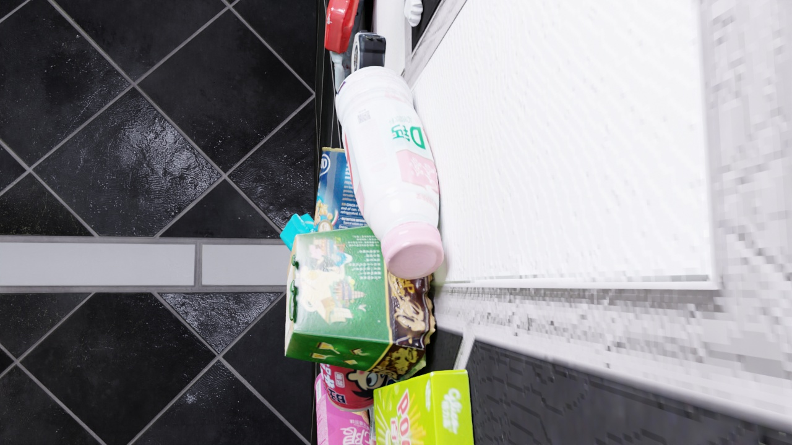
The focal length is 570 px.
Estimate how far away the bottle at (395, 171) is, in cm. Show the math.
Edges: (371, 65), (418, 279)
Real size ~ 16.9 cm
Size in pixels = sqrt((418 - 371)**2 + (279 - 65)**2) = 219 px
Distance = focal length * real size / size in pixels = 570 * 16.9 / 219 = 44.0 cm
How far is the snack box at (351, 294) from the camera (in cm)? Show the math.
Edges: (359, 226), (359, 370)
Real size ~ 11.8 cm
Size in pixels = 370 - 226 = 144 px
Distance = focal length * real size / size in pixels = 570 * 11.8 / 144 = 46.7 cm
